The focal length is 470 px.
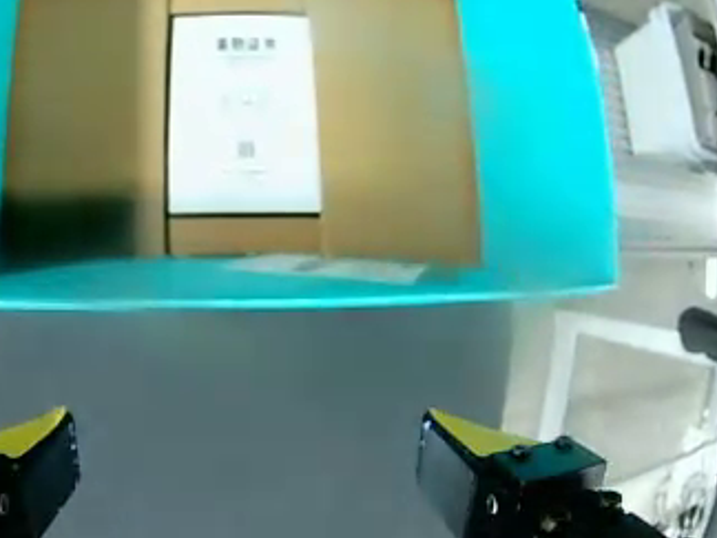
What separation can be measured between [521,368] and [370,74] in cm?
28.3

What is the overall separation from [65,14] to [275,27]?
0.179 m

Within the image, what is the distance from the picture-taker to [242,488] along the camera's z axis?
0.346 m

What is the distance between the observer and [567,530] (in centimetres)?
6.6

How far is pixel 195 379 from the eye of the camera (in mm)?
334

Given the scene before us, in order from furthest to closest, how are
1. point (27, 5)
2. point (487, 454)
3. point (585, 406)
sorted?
point (585, 406)
point (27, 5)
point (487, 454)

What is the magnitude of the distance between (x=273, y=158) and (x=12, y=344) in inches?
10.23

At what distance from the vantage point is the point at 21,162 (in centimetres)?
28.8

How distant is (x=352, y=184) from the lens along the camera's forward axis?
1.161 feet

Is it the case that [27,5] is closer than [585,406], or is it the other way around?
[27,5]

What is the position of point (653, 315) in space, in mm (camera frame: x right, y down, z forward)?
(894, 138, 1188)

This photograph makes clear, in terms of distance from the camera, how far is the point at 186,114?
0.323 metres

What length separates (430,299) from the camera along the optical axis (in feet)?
0.681

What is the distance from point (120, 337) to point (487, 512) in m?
0.313

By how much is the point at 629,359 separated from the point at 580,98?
122.1cm

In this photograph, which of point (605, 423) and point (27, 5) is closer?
point (27, 5)

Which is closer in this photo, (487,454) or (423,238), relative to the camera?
(487,454)

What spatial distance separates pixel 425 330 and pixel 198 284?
0.685 feet

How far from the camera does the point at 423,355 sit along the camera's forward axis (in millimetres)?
377

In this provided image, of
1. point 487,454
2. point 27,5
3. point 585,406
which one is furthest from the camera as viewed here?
point 585,406

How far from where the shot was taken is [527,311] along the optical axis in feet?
1.315

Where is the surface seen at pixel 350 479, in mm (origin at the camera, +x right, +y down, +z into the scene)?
(0, 176, 368)

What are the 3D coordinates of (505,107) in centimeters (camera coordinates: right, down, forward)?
(11.5, -11.8, 32.6)
